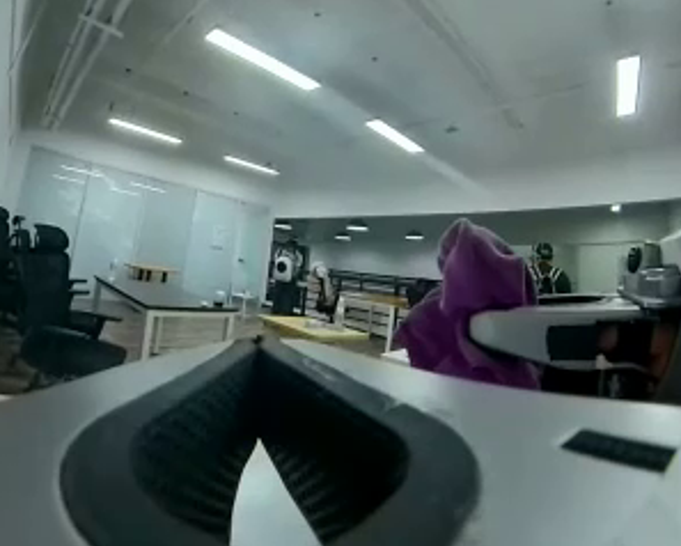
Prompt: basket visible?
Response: no

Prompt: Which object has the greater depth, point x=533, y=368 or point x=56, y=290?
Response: point x=56, y=290

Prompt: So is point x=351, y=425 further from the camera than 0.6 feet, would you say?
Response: no

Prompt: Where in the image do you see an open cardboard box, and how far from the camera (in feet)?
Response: I don't see any open cardboard box in this image.

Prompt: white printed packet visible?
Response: no

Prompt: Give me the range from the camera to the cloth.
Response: 0.7 feet

